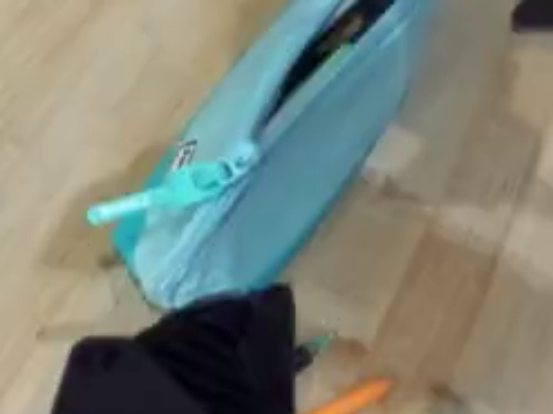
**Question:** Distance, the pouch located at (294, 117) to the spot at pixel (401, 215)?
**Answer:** The actual distance between the pouch located at (294, 117) and the spot at pixel (401, 215) is close to 11.8 centimetres.

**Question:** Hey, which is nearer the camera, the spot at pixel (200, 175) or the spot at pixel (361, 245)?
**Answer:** Out of the spot at pixel (200, 175) and the spot at pixel (361, 245), closest to the camera is the spot at pixel (200, 175).

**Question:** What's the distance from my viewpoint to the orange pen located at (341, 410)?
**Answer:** From the viewpoint of this photo, the orange pen located at (341, 410) is 39.1 centimetres away.

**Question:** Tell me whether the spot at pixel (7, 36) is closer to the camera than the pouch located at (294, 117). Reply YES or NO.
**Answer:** NO

